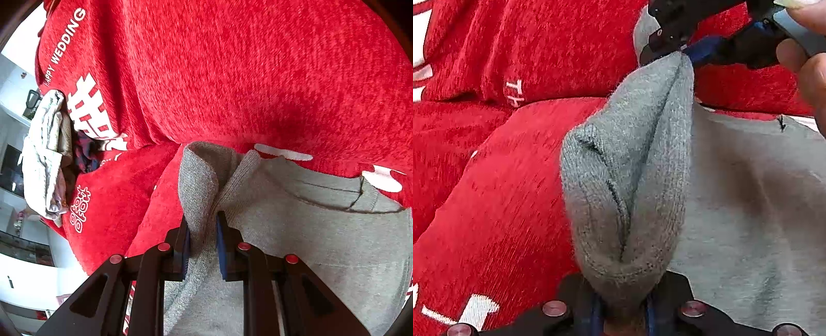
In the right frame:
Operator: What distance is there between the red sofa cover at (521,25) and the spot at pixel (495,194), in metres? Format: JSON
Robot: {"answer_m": 0.225}
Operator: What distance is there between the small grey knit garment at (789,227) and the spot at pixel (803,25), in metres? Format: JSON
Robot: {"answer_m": 0.189}
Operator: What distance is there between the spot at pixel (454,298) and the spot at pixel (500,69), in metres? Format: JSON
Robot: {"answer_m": 0.323}
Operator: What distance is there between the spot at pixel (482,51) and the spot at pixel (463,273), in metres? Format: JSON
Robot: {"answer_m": 0.310}
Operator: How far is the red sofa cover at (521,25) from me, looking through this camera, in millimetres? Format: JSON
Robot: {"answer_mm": 362}
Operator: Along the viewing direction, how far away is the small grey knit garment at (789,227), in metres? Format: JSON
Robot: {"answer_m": 0.231}
